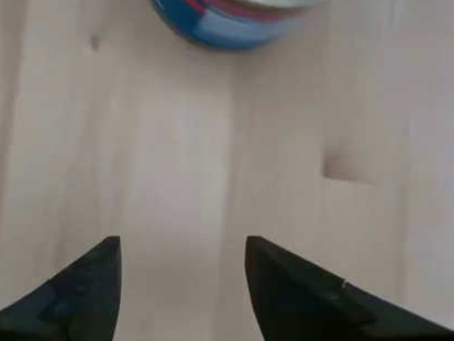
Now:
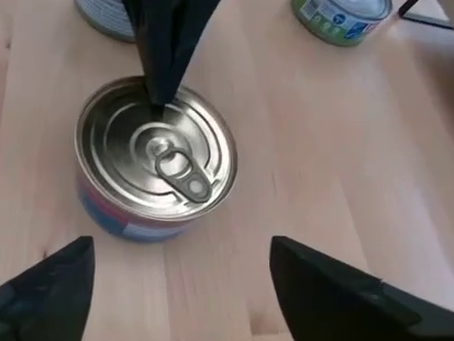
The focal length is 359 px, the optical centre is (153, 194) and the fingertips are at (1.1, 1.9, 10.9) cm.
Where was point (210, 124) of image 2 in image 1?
out of view
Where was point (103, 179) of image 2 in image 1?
out of view
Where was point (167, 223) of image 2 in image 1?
[261, 12]
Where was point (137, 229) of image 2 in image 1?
[218, 21]
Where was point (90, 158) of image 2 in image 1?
out of view
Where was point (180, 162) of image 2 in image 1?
out of view
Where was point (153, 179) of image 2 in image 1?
out of view
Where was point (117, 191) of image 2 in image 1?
out of view
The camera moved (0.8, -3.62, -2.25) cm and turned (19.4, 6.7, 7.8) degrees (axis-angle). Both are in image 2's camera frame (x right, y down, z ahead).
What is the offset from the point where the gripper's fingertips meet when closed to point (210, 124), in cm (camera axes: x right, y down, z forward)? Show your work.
Same point in image 1: out of view, so can't triangulate
Estimated depth ~ 19.9 cm
Right of the camera = (x - centre x) * depth / focal length = (210 - 153) * 19.9 / 359 = 3.2 cm
Down from the camera = (y - centre y) * depth / focal length = (124 - 194) * 19.9 / 359 = -3.9 cm
Offset = (right, down, depth) - fingertips = (3.2, -3.9, 19.9) - (1.1, 1.9, 10.9) = (2.1, -5.8, 9.0) cm
Between the fingers? no
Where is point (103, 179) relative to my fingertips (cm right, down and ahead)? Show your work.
Same point in image 1: out of view, so can't triangulate
Estimated depth ~ 16.8 cm
Right of the camera = (x - centre x) * depth / focal length = (103 - 153) * 16.8 / 359 = -2.3 cm
Down from the camera = (y - centre y) * depth / focal length = (179 - 194) * 16.8 / 359 = -0.7 cm
Offset = (right, down, depth) - fingertips = (-2.3, -0.7, 16.8) - (1.1, 1.9, 10.9) = (-3.4, -2.6, 5.9) cm
Between the fingers? no
